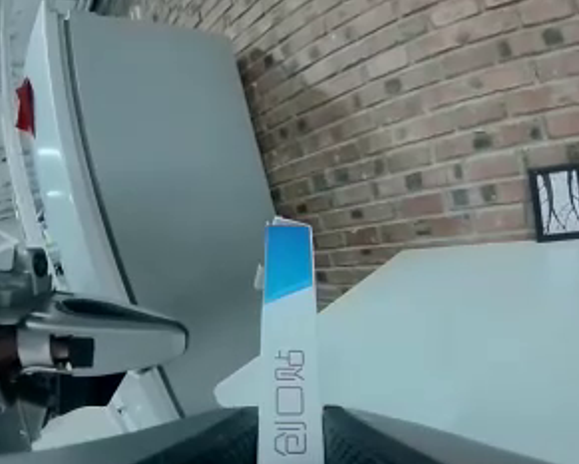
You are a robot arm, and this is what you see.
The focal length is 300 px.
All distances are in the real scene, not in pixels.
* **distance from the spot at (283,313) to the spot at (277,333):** 0.8 centimetres.
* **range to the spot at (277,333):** 11.0 centimetres.
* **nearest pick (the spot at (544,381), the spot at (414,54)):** The spot at (544,381).
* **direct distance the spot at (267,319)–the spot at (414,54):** 75.4 centimetres.
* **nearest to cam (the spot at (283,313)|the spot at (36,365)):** The spot at (283,313).
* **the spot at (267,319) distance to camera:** 11.3 centimetres.
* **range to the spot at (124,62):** 63.4 centimetres.
